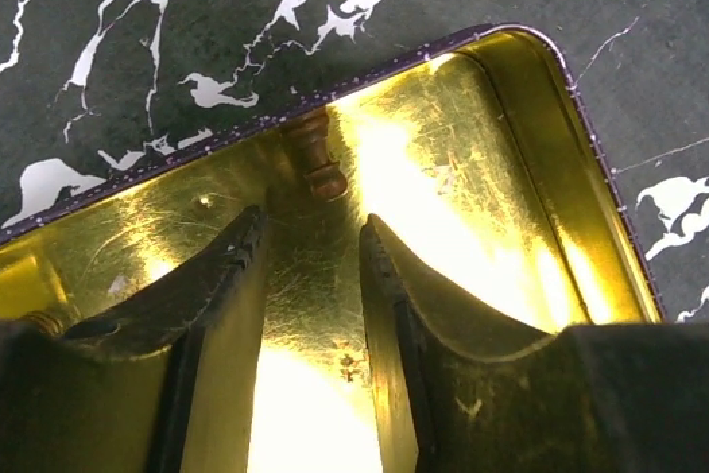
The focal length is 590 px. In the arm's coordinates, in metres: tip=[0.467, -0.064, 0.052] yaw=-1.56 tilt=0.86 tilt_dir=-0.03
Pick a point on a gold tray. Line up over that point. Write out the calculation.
Gold tray: pixel (463, 148)
Spot straight below the gripper: (307, 211)
Error right in the picture: about 0.048 m
Error up in the picture: about 0.018 m
Picture right, in the arm's axes = (cos(yaw), sin(yaw)) = (cos(-1.56), sin(-1.56)) = (0.011, -1.000)
Picture up, in the arm's axes = (-sin(yaw), cos(yaw)) = (1.000, 0.011)
Move = error right * picture right + error up * picture up = 0.048 * (0.011, -1.000) + 0.018 * (1.000, 0.011) = (0.019, -0.048) m
Goal = tip + move = (0.467, -0.064) + (0.019, -0.048) = (0.486, -0.112) m
Distance to move = sqrt(0.019^2 + (-0.048)^2) = 0.052 m
Lined up already (within 0.02 m)? 0.052 >= 0.02, so no
